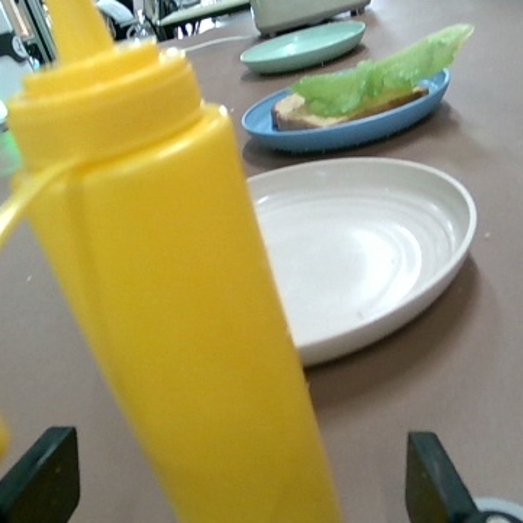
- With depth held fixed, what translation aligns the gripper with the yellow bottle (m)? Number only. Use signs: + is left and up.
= +0.014, +0.068
